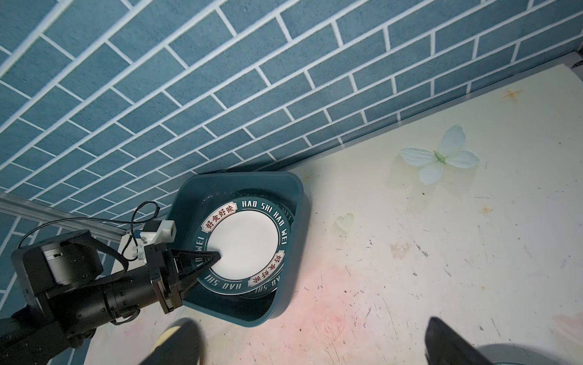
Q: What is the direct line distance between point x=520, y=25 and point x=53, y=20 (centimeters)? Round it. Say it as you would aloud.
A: Sixty-four centimetres.
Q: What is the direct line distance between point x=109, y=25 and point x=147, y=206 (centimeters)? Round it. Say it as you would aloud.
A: Forty-seven centimetres.
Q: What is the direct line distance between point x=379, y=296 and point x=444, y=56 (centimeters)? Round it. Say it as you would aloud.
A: Thirty-seven centimetres.
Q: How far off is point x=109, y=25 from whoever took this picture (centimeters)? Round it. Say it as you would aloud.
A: Thirty-two centimetres.
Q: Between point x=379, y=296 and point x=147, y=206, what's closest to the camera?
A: Point x=379, y=296.
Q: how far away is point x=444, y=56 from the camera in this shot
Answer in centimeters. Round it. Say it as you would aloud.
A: Thirty-seven centimetres.
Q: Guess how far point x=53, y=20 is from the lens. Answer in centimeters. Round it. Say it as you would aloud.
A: Thirty-two centimetres.
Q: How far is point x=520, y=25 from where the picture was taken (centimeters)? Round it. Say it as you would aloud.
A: Thirty-four centimetres.
